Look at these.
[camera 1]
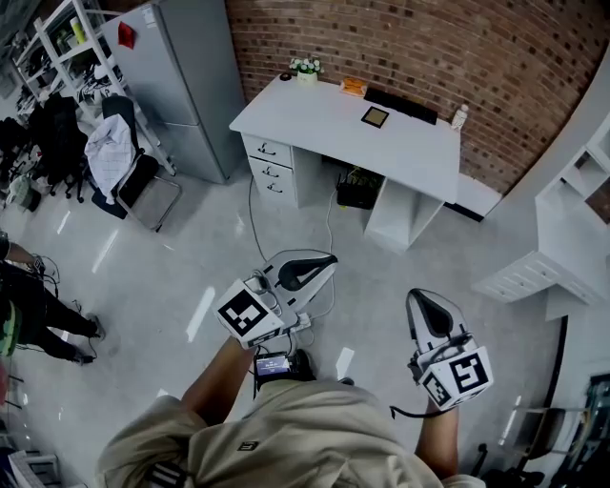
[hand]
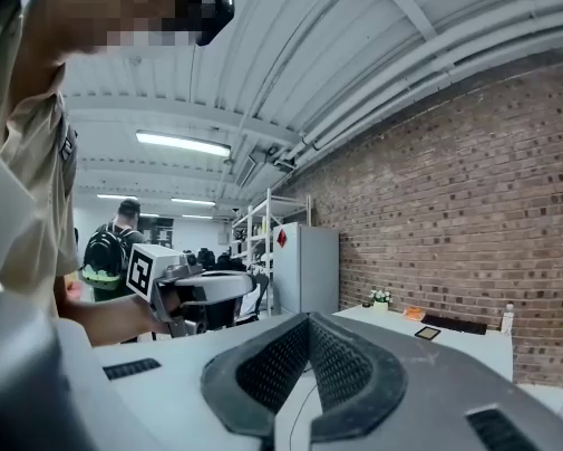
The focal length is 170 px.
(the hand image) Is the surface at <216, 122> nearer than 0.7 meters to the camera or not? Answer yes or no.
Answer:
No
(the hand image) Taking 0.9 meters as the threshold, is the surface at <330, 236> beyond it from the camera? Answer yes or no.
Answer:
Yes
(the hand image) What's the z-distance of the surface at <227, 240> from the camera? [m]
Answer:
5.01 meters
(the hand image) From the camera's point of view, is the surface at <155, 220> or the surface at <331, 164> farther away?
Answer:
The surface at <155, 220>
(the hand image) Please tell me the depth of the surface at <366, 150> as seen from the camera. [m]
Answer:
1.53 meters
